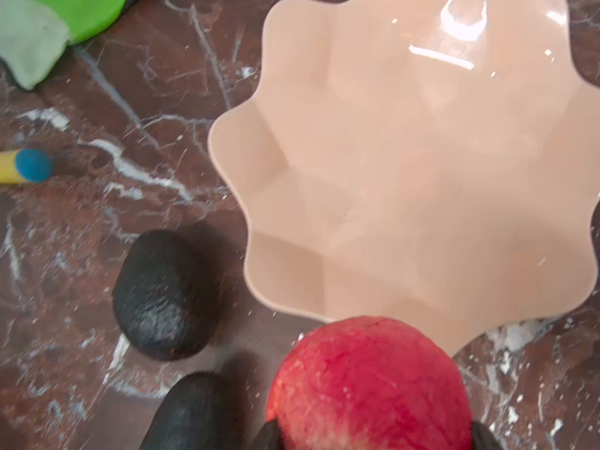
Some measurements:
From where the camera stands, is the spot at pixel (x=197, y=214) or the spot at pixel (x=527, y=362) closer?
the spot at pixel (x=527, y=362)

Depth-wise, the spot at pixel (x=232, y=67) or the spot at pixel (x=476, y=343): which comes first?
the spot at pixel (x=476, y=343)

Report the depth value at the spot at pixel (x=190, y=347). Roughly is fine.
26 centimeters

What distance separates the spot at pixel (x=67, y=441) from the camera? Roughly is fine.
31 centimeters

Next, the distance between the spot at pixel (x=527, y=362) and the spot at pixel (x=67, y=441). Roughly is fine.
35 centimeters

